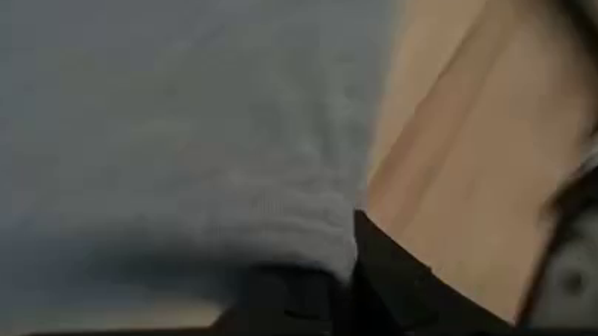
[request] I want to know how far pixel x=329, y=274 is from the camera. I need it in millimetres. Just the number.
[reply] 78
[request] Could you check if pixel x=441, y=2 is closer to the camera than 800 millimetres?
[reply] Yes
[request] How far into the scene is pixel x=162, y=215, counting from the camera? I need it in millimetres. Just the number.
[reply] 296
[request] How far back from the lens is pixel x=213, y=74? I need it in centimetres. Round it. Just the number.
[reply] 33
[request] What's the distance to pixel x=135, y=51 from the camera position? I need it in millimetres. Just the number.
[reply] 302
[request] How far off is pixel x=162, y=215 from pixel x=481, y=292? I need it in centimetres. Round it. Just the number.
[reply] 30
